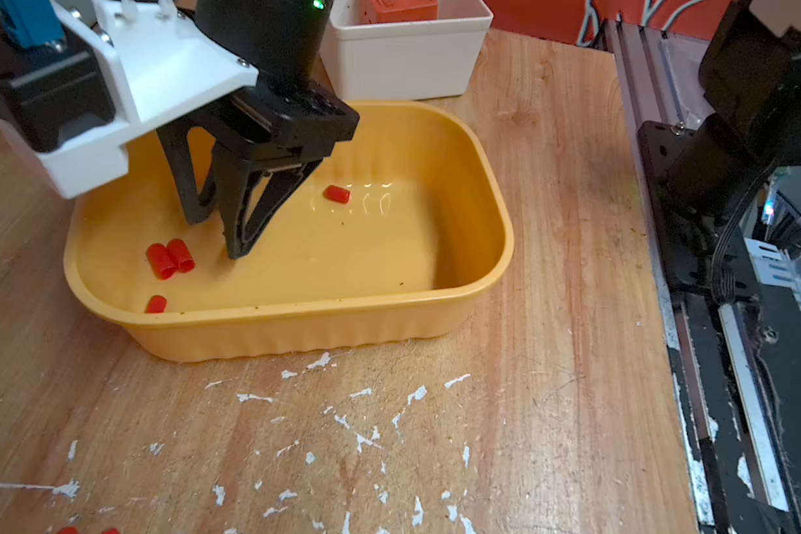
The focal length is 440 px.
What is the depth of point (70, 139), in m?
0.15
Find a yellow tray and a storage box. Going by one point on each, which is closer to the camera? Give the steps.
Yellow tray: at (379, 268), depth ≈ 31.9 cm
Storage box: at (405, 60), depth ≈ 39.4 cm
Depths: 31.9 < 39.4
Answer: yellow tray
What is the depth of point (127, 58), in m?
0.16
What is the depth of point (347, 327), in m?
0.26
